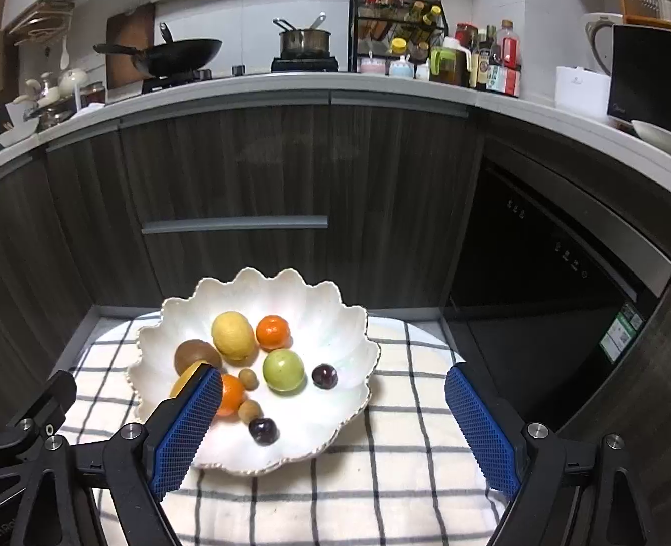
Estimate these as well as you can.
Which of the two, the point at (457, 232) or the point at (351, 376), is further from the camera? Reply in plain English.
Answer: The point at (457, 232) is farther.
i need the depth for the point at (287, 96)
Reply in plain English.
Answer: Roughly 65.7cm from the viewpoint.
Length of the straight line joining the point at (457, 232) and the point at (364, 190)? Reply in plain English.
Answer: Best guess: 32.1cm.
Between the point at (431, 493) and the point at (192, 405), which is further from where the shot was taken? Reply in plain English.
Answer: The farther one is the point at (431, 493).
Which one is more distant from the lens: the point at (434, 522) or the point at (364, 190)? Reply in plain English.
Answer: The point at (364, 190) is more distant.
